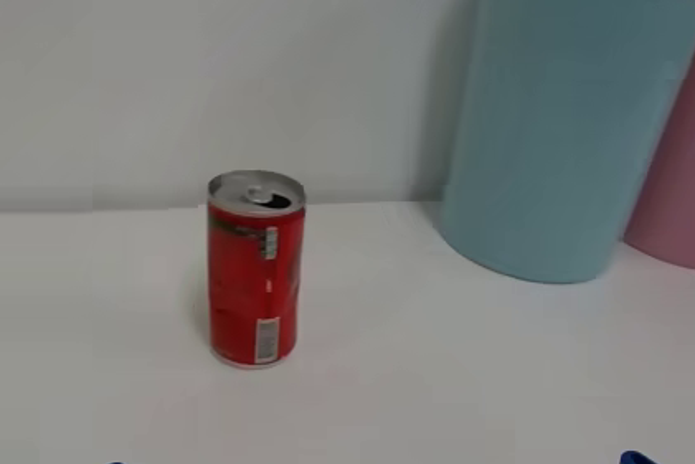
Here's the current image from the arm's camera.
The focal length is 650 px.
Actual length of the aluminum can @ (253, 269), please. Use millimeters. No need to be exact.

110 mm

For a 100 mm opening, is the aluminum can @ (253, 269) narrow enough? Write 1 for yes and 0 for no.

1

